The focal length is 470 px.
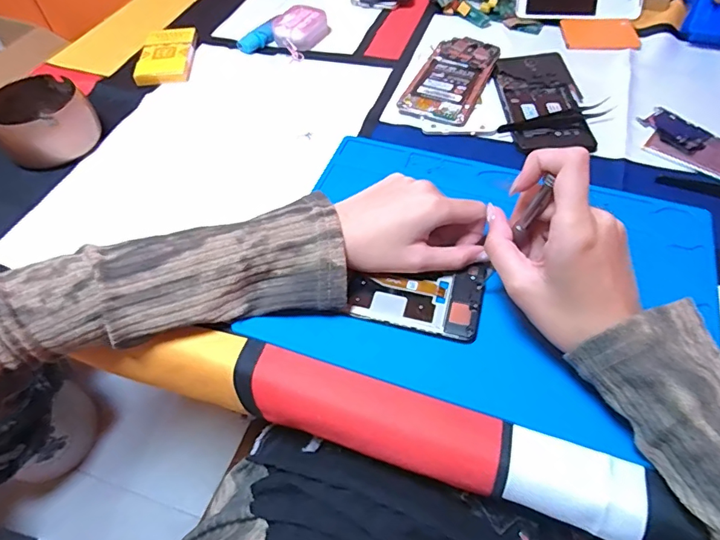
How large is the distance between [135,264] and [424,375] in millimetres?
206

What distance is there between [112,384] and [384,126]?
38.73 inches

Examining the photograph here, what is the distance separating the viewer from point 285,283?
33.5cm

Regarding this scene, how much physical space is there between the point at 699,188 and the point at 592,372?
0.245 m

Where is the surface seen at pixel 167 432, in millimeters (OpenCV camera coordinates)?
(-431, 365, 1062)

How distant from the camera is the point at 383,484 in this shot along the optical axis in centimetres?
34.3

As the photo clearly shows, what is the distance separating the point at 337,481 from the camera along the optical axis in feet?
1.131

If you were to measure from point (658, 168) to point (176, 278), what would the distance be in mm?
414

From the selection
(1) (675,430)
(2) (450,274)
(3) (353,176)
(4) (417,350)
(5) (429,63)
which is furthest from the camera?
(5) (429,63)

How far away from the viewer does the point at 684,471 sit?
0.246 m

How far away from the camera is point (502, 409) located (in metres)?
0.299

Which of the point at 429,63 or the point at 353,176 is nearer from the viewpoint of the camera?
the point at 353,176

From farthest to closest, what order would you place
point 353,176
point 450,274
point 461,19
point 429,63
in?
1. point 461,19
2. point 429,63
3. point 353,176
4. point 450,274

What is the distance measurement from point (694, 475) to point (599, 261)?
0.387 ft

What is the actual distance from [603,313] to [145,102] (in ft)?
1.610

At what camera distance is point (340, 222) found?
339 millimetres

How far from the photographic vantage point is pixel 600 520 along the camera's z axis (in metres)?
0.268

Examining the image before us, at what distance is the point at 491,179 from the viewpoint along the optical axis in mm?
427

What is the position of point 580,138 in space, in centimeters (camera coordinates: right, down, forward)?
(20.8, -12.4, 44.6)

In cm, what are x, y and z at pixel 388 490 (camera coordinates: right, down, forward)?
(2.1, 15.8, 33.9)

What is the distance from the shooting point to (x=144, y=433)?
1.068 metres

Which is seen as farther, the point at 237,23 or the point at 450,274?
the point at 237,23

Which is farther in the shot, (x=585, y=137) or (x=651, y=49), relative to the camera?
(x=651, y=49)
